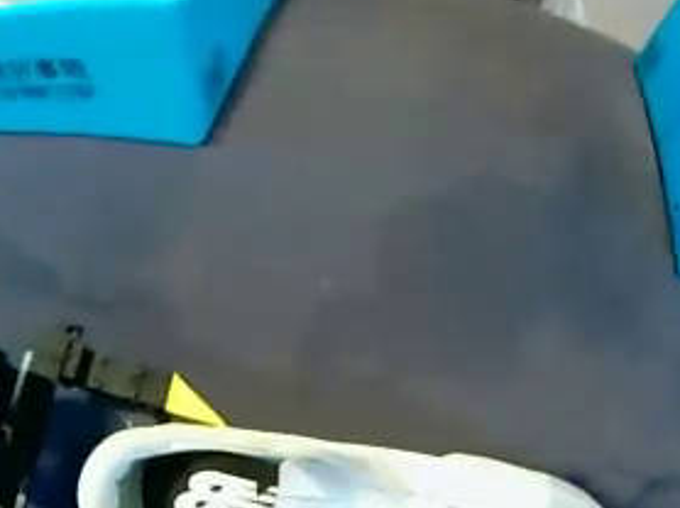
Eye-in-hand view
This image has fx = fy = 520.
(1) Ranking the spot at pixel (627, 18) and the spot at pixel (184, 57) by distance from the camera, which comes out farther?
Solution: spot at pixel (627, 18)
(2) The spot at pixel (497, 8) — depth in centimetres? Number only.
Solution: 53.2
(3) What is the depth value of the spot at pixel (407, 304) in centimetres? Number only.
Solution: 34.2
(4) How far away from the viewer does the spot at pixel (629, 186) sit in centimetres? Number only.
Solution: 42.6
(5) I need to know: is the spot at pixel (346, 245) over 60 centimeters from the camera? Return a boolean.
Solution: False
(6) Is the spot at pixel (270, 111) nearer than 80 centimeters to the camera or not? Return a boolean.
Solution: True
